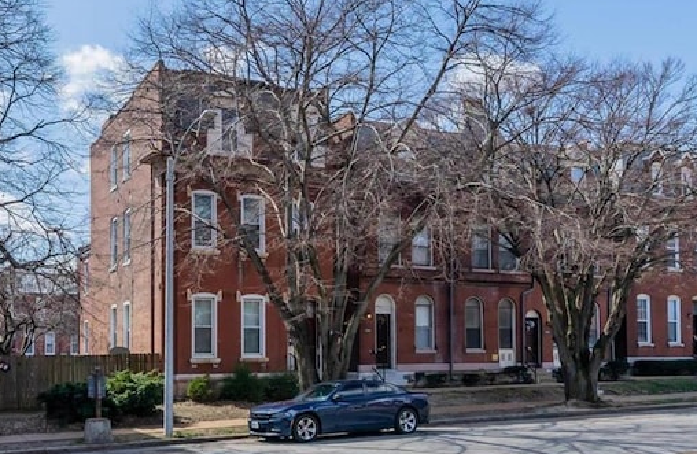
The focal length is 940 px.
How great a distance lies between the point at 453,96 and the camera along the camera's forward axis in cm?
2594

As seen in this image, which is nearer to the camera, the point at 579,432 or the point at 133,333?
the point at 579,432

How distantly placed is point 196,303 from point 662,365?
21.5 metres

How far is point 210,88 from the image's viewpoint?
2438 centimetres

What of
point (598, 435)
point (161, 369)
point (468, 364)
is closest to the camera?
point (598, 435)

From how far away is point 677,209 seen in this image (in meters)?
28.5

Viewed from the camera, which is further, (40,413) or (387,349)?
(387,349)

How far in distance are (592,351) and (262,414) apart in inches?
548

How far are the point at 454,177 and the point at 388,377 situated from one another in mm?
13860

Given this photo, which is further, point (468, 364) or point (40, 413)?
point (468, 364)

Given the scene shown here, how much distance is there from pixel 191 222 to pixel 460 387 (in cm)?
1218

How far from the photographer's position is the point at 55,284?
76.2 feet

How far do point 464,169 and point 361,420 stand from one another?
738 cm

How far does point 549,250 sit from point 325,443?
38.1 ft

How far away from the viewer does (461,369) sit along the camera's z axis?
38393mm

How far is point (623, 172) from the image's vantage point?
28787 mm

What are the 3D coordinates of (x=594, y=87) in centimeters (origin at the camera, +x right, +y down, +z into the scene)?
(740, -421, 2794)

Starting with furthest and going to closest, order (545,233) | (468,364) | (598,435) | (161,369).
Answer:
(468,364) > (161,369) > (545,233) > (598,435)

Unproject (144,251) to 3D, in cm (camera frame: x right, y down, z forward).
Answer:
(-728, 88, 3388)

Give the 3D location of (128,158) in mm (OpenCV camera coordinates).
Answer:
(-8608, -2688, 36993)

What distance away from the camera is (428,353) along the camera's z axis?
124ft

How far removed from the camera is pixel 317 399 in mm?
21821

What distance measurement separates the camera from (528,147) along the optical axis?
2852 centimetres
